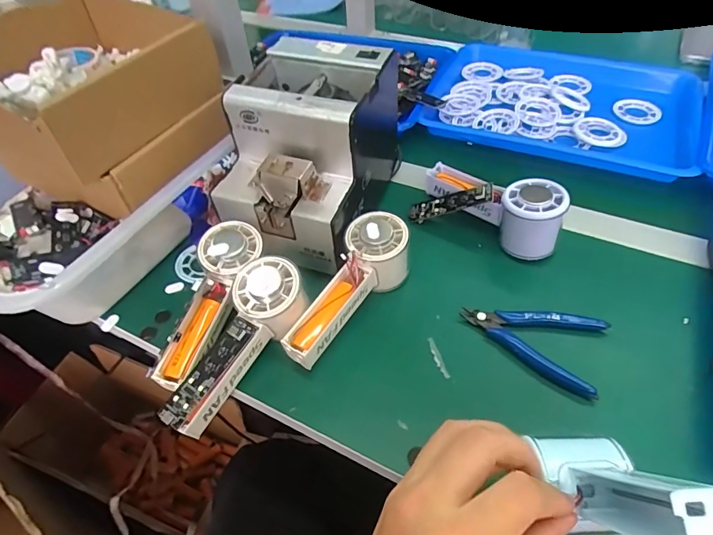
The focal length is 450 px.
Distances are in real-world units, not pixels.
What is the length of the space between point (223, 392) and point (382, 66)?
0.314m

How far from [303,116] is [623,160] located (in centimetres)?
39.3

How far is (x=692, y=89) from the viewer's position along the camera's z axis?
61.1cm

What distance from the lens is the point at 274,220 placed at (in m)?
0.406

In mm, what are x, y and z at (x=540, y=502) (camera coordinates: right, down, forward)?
(90, 114, 218)

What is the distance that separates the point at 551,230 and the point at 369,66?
228 mm

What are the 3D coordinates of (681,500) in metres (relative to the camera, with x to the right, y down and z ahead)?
(0.125, 0.089, 0.171)

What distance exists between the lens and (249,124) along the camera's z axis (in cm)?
40.3

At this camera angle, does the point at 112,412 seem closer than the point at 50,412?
No

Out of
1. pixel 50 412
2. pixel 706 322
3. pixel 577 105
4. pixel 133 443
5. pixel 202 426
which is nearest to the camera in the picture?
pixel 202 426

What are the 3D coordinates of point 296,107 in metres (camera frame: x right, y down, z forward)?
(-0.051, -0.135, 0.378)

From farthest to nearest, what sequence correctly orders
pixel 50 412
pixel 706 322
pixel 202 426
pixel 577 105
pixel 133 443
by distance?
pixel 133 443
pixel 50 412
pixel 577 105
pixel 706 322
pixel 202 426

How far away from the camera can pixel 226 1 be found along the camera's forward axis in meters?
0.485

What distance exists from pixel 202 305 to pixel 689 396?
40.1 cm

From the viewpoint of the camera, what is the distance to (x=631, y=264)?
43.5 cm

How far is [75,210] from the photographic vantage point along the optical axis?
42.4cm

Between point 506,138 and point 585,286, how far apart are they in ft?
0.764

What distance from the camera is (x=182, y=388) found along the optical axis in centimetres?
34.1

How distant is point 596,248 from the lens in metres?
0.452

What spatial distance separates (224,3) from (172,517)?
968 mm

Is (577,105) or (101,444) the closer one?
(577,105)

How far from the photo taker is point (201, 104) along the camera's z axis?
0.446 meters

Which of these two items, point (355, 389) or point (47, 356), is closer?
point (355, 389)
